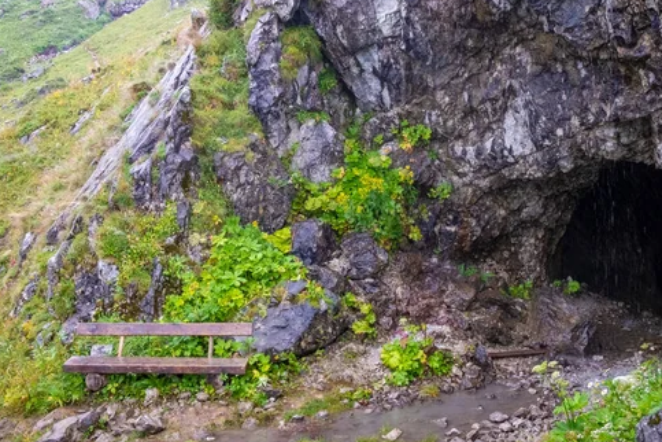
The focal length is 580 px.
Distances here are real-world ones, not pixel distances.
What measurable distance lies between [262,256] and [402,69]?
517 centimetres

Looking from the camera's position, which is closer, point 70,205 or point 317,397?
point 317,397

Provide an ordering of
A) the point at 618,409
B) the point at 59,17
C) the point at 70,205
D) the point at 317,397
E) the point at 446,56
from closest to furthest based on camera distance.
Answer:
the point at 618,409
the point at 317,397
the point at 446,56
the point at 70,205
the point at 59,17

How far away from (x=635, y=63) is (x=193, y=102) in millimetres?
9346

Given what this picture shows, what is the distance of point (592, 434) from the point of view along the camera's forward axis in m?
6.32

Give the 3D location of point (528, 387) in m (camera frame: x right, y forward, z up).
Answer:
(3.49, 10.16, -2.94)

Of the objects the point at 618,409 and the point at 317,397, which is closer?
the point at 618,409

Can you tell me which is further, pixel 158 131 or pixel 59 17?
pixel 59 17

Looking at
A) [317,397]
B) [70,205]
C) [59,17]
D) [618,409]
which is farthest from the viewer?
[59,17]

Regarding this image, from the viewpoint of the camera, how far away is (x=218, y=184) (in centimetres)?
1296

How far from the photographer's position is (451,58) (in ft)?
41.2

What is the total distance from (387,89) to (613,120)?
487 cm

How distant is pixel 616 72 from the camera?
10808 millimetres

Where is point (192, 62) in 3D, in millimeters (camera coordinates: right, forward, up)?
(-3545, 15064, 4070)

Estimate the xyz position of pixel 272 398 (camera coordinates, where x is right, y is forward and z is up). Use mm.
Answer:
(-1017, 10243, -3086)

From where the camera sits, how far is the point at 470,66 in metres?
12.5

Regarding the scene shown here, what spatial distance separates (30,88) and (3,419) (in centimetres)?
2634

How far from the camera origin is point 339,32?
1318 centimetres

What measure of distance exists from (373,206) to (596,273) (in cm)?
738

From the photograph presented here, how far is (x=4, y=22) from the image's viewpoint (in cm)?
4287

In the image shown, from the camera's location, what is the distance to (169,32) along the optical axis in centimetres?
2792

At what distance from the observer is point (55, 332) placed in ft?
39.9

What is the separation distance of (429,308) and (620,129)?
5316mm
